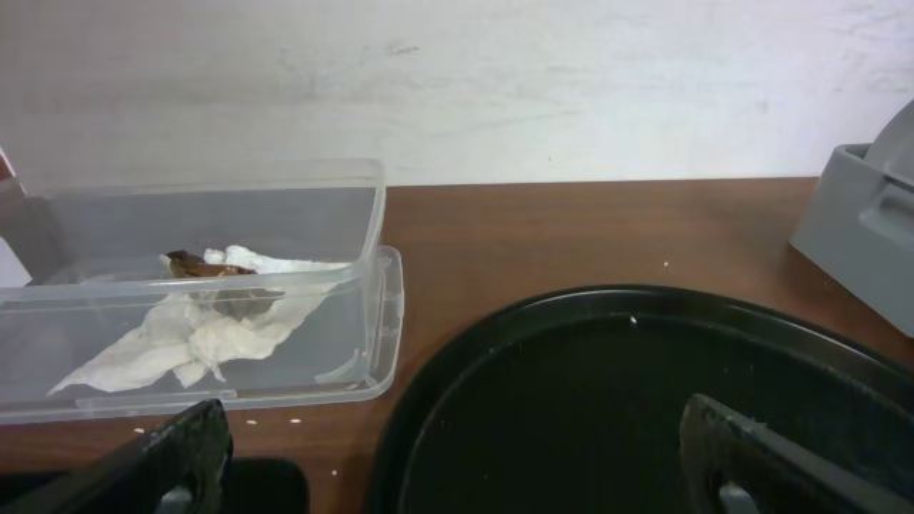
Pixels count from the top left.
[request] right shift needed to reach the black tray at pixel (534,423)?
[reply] Yes
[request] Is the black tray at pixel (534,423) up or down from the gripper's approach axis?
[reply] Down
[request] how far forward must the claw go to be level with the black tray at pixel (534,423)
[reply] Approximately 14.9 cm
